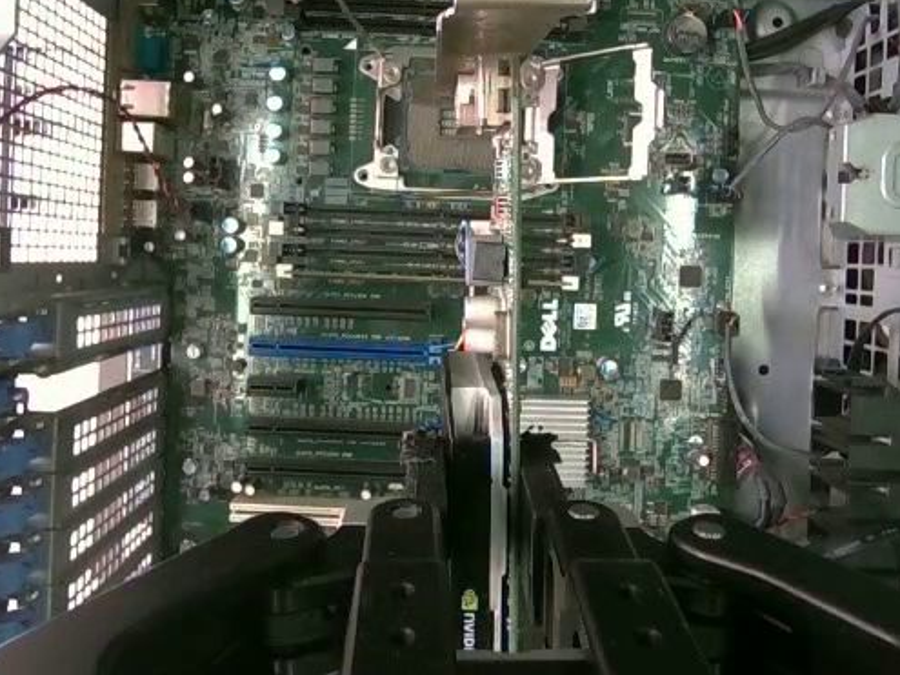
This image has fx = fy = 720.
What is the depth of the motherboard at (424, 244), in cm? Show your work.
True span: about 28.3 cm
Opposite edges: (170, 244), (730, 246)
Span in the image = sqrt((730 - 170)^2 + (246 - 244)^2) = 560 px
Depth = focal length * true span / span in the image = 720 * 28.3 / 560 = 36.4 cm
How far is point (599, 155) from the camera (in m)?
0.36
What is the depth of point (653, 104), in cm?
30.9
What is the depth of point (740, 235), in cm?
37.1
